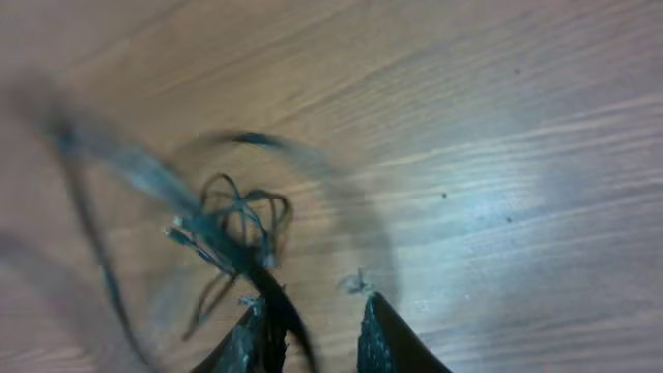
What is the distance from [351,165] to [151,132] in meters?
0.349

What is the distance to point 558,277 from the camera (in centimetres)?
27.2

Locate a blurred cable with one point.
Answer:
[278,310]

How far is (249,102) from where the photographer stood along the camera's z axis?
0.458 meters

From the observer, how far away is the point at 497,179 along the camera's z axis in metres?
0.308

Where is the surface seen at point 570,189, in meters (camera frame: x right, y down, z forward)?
(0.205, 0.003, 0.282)

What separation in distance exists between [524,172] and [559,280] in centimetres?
9.4

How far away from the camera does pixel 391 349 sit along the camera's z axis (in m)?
0.062

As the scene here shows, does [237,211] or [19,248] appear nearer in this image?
[237,211]

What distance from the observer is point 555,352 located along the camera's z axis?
0.861 feet

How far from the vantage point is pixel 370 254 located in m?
0.342

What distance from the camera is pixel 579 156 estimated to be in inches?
11.21

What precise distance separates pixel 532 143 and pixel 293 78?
28.4cm

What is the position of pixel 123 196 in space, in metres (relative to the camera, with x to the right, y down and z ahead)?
(-0.320, 0.018, 0.522)

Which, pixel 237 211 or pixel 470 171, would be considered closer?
pixel 470 171

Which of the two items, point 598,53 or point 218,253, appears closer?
point 598,53

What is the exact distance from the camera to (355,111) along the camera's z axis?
0.385 meters

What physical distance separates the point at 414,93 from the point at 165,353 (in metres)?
0.436
